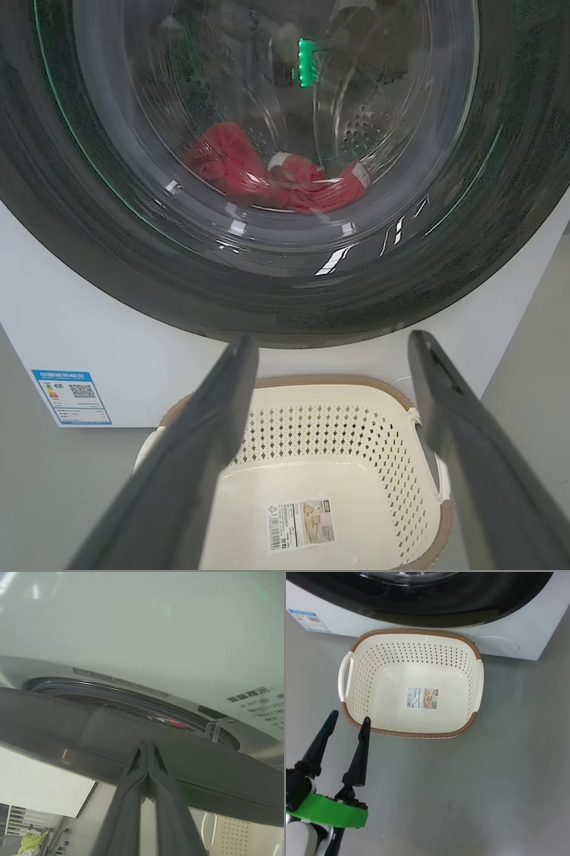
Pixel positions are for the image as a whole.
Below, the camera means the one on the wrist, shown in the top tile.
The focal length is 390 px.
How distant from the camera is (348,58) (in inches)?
13.42

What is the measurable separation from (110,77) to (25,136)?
0.077 m

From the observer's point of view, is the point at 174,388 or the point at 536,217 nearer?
the point at 536,217

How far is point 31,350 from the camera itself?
0.454 meters

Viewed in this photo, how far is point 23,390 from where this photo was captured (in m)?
0.611

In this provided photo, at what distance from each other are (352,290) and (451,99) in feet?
0.615

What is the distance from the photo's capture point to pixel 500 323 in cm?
42.8

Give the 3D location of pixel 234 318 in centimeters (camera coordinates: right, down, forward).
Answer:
(-4.6, 3.1, 37.4)

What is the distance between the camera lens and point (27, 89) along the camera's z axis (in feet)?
0.965

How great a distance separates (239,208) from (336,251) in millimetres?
116

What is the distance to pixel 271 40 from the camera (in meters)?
0.350

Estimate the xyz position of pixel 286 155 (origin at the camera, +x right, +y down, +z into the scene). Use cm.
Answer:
(0.2, -14.0, 42.4)

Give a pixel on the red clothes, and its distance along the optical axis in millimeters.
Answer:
(273,169), 426 millimeters

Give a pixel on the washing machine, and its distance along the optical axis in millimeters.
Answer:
[37, 332], 439 millimeters

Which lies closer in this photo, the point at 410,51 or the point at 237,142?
the point at 410,51

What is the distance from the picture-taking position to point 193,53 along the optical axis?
0.361m

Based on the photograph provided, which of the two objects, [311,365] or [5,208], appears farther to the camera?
[311,365]

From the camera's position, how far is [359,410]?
1.604ft

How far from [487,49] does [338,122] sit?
15.8 cm
